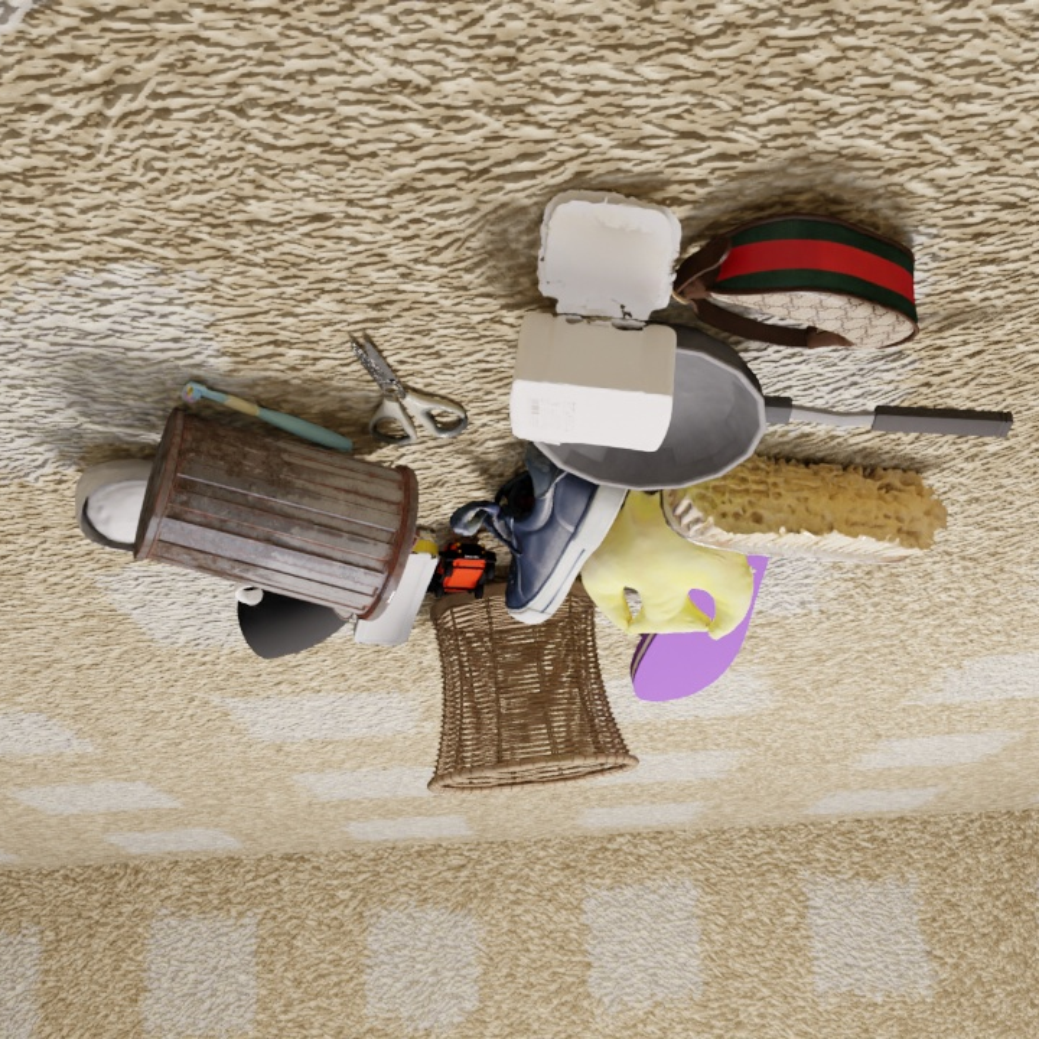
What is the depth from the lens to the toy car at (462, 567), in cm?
131.8
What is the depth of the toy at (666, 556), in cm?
122.6
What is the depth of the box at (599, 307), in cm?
85.3
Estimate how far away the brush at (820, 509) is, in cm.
118.4
